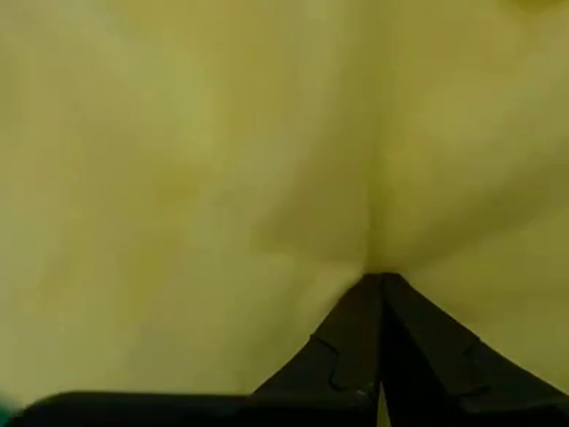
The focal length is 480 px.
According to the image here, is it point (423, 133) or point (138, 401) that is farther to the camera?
point (423, 133)

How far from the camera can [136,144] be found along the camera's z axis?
4.58 inches

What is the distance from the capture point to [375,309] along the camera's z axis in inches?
3.31

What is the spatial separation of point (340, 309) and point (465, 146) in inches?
1.69

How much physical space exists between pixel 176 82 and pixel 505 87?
0.074 metres

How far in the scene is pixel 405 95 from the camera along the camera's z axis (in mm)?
101

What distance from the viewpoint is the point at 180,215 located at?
11.4 centimetres

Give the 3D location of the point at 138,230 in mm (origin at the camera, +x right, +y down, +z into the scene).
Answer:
(-35, 4, 118)

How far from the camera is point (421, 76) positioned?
10.0cm

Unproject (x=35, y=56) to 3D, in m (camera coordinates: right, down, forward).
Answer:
(-0.062, -0.039, 0.122)

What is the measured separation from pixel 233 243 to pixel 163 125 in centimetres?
3.3

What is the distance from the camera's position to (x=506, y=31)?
0.314ft

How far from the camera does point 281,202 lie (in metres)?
0.106

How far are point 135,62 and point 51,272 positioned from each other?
5.6 centimetres

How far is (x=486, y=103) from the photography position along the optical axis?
0.311ft

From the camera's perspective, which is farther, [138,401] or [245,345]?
[245,345]

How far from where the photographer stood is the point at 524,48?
0.310 ft

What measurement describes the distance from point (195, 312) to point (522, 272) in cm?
7.4

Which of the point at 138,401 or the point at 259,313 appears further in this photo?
the point at 259,313

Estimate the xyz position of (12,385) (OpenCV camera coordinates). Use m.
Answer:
(-0.067, 0.043, 0.121)

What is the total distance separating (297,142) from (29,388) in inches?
3.53
